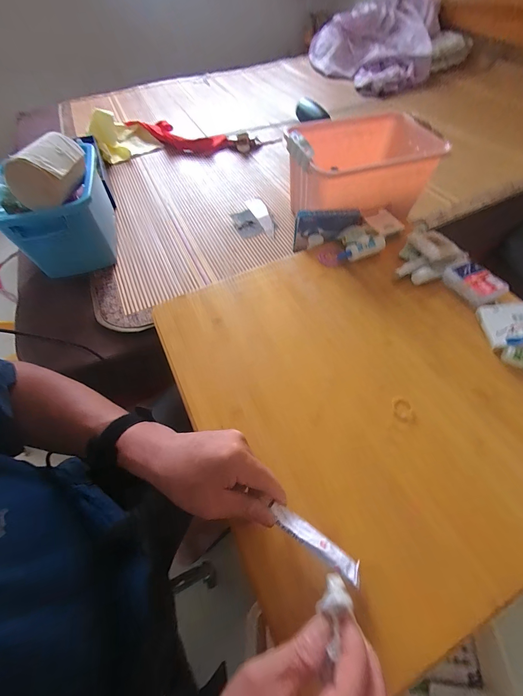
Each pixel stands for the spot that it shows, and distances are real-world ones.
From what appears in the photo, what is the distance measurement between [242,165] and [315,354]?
80.8 centimetres

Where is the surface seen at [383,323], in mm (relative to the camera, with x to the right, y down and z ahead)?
(205, -41, 482)

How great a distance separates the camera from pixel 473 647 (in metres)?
0.40

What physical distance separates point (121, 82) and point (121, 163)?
2.282ft

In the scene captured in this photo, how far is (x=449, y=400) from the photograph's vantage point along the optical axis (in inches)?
15.85

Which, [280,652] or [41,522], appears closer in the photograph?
[280,652]

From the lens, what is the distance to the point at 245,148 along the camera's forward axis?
3.210ft

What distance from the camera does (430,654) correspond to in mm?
265

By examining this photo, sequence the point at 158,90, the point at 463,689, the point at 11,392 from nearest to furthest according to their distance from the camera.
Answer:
the point at 11,392 → the point at 463,689 → the point at 158,90

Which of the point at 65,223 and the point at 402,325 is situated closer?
the point at 402,325

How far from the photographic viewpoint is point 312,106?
3.358 feet

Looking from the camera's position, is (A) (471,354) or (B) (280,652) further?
(A) (471,354)

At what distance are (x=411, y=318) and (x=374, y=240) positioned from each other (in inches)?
6.97

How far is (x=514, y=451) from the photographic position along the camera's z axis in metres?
0.36

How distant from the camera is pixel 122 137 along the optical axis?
3.411 feet

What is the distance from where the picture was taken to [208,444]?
0.29 meters

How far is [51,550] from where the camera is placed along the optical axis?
0.24 meters

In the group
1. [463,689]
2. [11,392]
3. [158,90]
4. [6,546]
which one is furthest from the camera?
[158,90]

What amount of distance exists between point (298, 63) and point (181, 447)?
200.2cm

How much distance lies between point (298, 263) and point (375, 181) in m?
0.21

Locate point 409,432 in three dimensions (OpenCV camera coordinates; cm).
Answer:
(19.6, 11.2, 37.9)

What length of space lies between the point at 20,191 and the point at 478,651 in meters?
1.02

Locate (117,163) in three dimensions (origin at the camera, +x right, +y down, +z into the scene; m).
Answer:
(-0.475, -0.610, 0.946)
